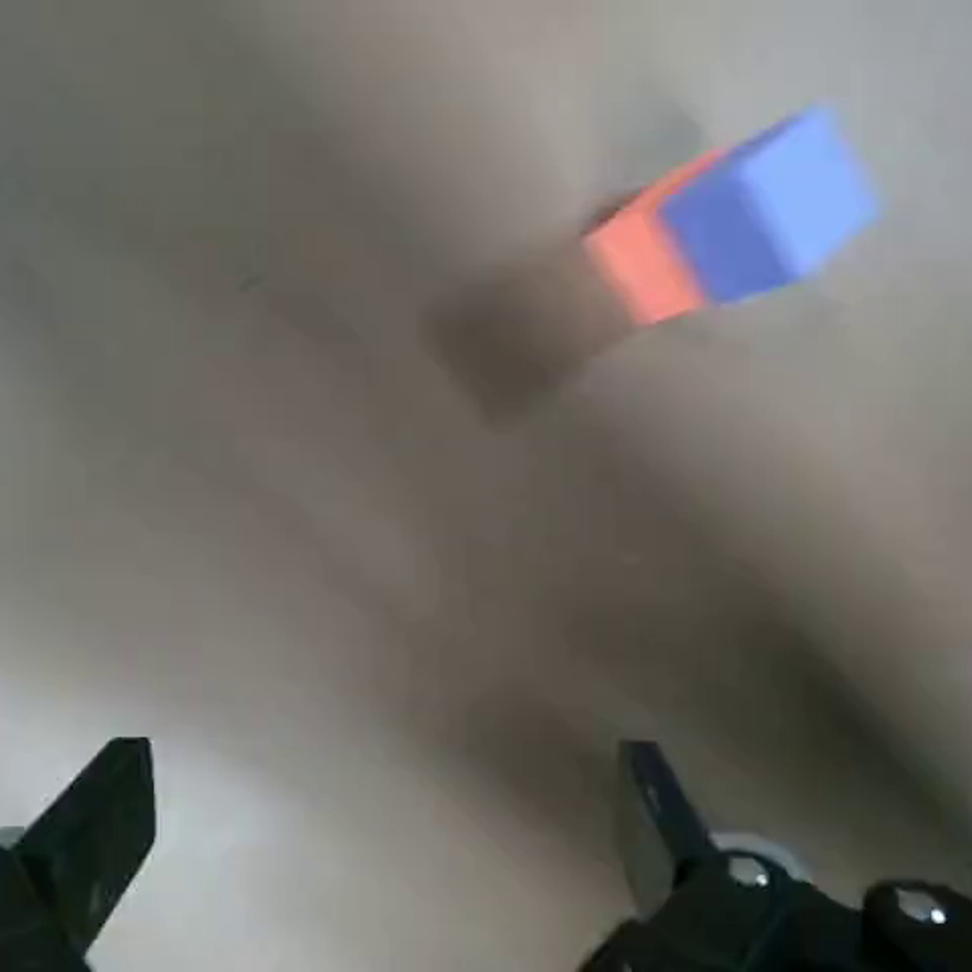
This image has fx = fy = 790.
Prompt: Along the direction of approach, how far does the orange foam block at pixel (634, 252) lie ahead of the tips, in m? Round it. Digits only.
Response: 0.30

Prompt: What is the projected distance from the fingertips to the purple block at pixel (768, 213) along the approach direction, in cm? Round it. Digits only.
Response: 22

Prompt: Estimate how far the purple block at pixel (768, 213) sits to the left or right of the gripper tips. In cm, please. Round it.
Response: right: 15

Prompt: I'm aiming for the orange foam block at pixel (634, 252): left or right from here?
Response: right

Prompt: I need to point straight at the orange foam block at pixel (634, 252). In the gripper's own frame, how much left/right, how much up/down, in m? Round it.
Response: right: 0.11 / up: 0.15

